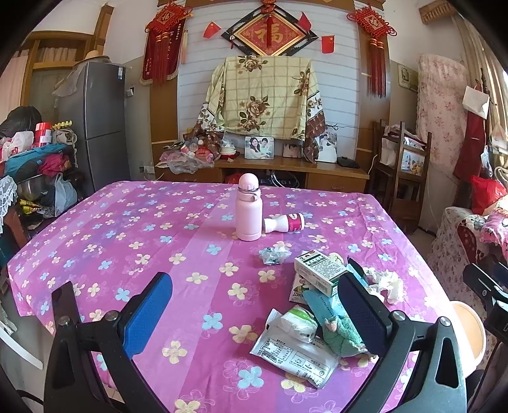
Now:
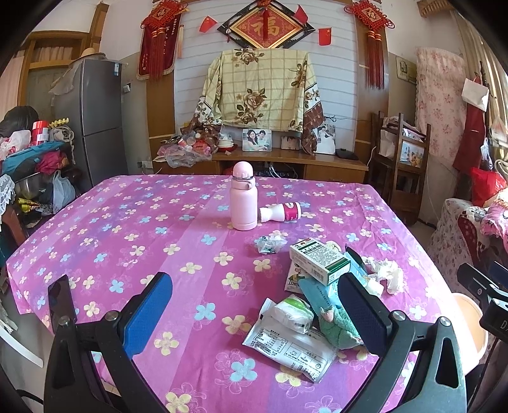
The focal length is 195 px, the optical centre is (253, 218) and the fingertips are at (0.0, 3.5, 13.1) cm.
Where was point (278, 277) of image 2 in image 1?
[283, 287]
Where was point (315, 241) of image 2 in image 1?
[319, 253]
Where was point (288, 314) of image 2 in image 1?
[294, 324]
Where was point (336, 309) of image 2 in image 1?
[339, 320]
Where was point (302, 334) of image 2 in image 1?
[307, 343]
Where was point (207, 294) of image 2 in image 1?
[213, 304]
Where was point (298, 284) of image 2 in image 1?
[303, 295]
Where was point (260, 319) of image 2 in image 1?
[267, 329]
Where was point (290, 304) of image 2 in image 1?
[295, 315]
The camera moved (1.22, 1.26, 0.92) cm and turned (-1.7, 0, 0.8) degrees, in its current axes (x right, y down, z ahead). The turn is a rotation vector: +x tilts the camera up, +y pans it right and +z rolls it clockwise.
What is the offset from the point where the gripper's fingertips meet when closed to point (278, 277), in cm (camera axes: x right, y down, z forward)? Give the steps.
In image 1: (283, 287)
Lens distortion: small
With the camera's turn undone = (283, 287) rotated by (1.7, 0, -0.8) degrees = (284, 280)
Disparity in x = 284 - 278 = 6 px, too small to triangulate
Depth by eye ≈ 35.8 cm
Right of the camera ≈ 4.7 cm
Down from the camera ≈ 11.2 cm
Offset = (right, down, depth) - fingertips = (4.7, 11.2, 35.8) - (0.0, 3.5, 13.1) = (4.7, 7.7, 22.7) cm
Between the fingers? no
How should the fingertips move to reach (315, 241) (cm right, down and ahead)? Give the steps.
In image 1: (319, 253)
Lens distortion: small
With the camera's turn undone = (319, 253) rotated by (1.7, 0, -0.8) degrees = (319, 246)
Disparity in y = 246 - 241 = 5 px, too small to triangulate
Depth by eye ≈ 33.9 cm
Right of the camera ≈ 11.2 cm
Down from the camera ≈ 4.2 cm
Offset = (right, down, depth) - fingertips = (11.2, 4.2, 33.9) - (0.0, 3.5, 13.1) = (11.2, 0.7, 20.8) cm
Between the fingers? no
